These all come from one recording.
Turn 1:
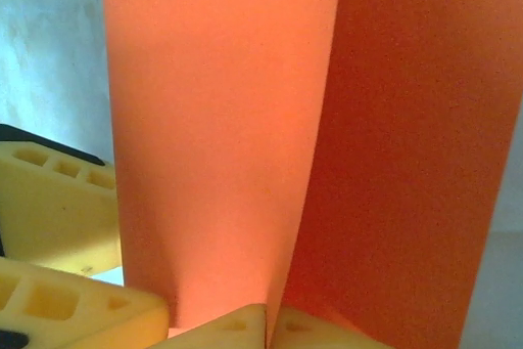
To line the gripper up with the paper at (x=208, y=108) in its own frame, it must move 4.7 cm up.
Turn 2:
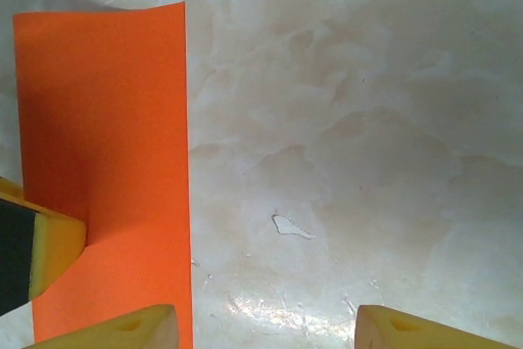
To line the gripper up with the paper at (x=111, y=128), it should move 7.3 cm to the left and 0.8 cm up.
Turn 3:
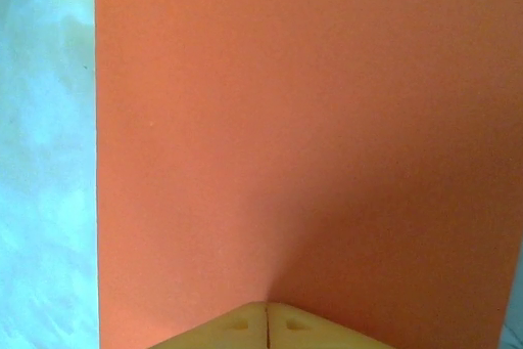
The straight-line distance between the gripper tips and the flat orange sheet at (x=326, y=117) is 5.0 cm.
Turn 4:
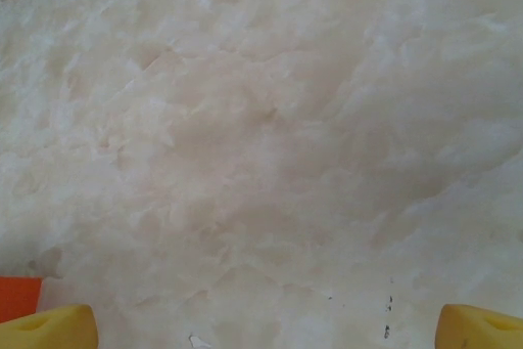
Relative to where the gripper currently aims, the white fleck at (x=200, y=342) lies 4.0 cm to the left and 12.7 cm down.
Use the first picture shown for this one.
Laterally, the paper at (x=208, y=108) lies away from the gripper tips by 1.3 cm to the left.
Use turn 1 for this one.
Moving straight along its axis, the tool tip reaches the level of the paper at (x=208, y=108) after 1.8 cm.
